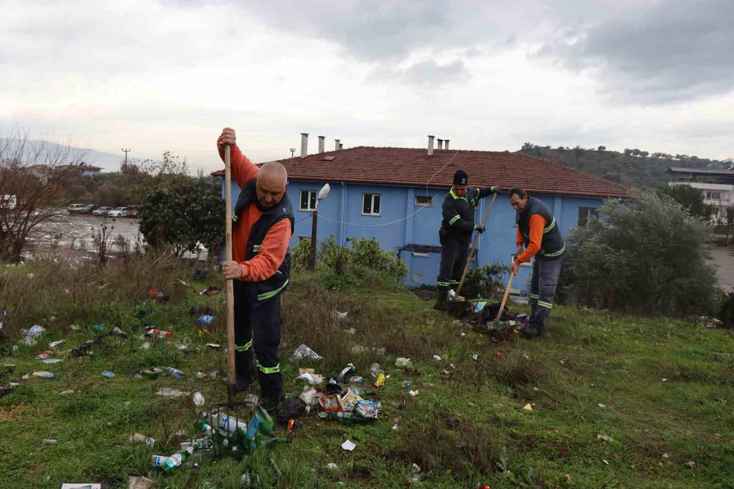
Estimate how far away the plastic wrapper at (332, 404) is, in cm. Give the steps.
Edges: (319, 403), (340, 403)
Real size ≈ 15.9 cm
Size in pixels = 340 − 319 = 21 px
Focal length ≈ 530 px
Depth = focal length × real size / size in pixels = 530 × 15.9 / 21 = 401.3 cm
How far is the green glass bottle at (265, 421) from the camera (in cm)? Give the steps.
Edges: (262, 407), (266, 435)
Real size ≈ 16.7 cm
Size in pixels = √((266 − 262)² + (435 − 407)²) = 28 px
Depth = focal length × real size / size in pixels = 530 × 16.7 / 28 = 316.1 cm
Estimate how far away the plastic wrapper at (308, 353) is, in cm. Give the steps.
Edges: (291, 358), (322, 357)
Real size ≈ 29.0 cm
Size in pixels = √((322 − 291)² + (358 − 357)²) = 31 px
Depth = focal length × real size / size in pixels = 530 × 29.0 / 31 = 495.8 cm
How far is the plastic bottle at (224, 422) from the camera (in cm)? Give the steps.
Edges: (201, 415), (247, 428)
Real size ≈ 30.0 cm
Size in pixels = √((247 − 201)² + (428 − 415)²) = 48 px
Depth = focal length × real size / size in pixels = 530 × 30.0 / 48 = 331.2 cm
